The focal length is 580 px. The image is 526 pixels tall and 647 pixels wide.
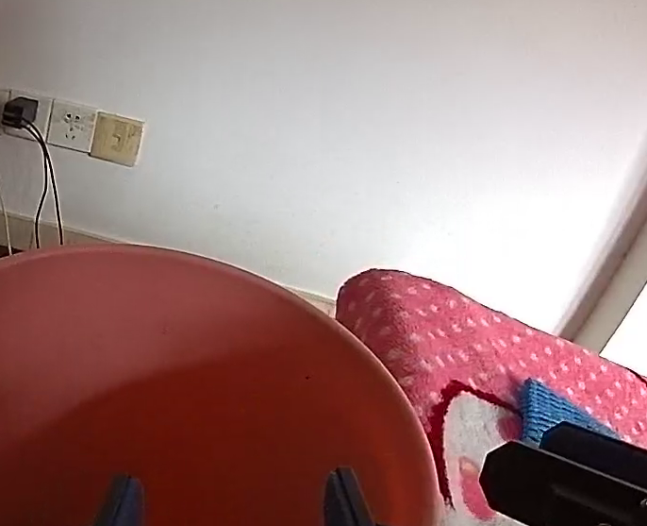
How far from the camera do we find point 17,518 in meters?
0.274

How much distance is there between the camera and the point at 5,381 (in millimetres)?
245

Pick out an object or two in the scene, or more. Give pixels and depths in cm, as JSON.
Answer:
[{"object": "pink bucket", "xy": [136, 320], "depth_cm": 28.4}]

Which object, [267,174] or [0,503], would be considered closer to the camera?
[0,503]

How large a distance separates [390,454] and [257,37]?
0.817m

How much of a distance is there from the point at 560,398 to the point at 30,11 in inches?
38.10

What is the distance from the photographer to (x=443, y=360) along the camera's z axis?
324 mm

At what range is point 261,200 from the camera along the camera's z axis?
3.462 feet

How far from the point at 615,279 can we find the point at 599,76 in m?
0.426

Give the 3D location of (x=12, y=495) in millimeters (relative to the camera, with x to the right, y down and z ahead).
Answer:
(-168, 125, 267)

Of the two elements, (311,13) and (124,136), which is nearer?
(311,13)

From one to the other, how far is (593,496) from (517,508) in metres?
0.021

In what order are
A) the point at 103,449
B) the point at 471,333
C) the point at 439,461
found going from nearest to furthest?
1. the point at 439,461
2. the point at 103,449
3. the point at 471,333

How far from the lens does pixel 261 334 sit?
289mm

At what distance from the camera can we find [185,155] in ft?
3.290

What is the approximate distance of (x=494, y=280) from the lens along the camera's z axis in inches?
45.41

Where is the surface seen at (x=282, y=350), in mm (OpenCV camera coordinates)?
(-20, 43, 286)

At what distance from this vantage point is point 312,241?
1099 mm
